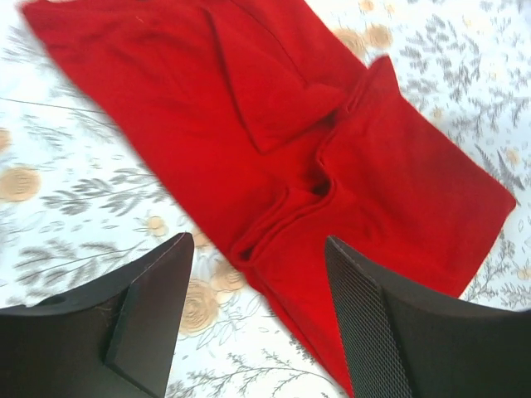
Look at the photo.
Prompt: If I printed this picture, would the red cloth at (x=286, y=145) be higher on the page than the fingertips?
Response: Yes.

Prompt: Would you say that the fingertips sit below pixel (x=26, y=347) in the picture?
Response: No.

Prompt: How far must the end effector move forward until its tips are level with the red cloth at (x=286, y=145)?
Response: Estimated 135 mm.

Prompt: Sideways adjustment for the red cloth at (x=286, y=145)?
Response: 24 mm to the right, more or less.

